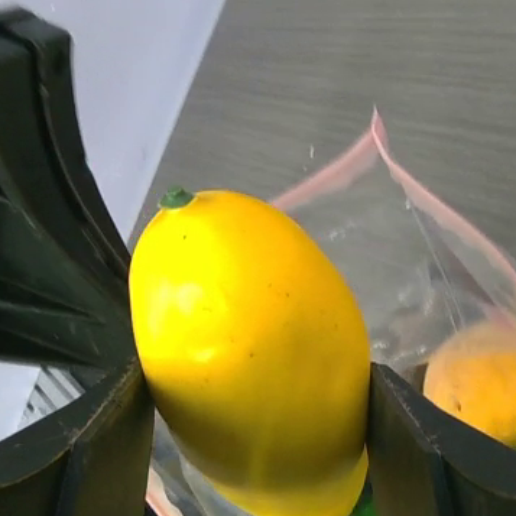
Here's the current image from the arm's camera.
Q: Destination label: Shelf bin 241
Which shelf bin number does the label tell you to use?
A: Bin 241
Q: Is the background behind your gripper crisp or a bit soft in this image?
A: The background looks a bit soft and blurry.
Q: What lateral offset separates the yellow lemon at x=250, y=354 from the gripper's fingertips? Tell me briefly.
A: Estimate: 0.002 meters to the left.
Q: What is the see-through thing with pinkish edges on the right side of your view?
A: A clear plastic bag
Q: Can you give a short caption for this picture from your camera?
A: Gripper holding a yellow fruit
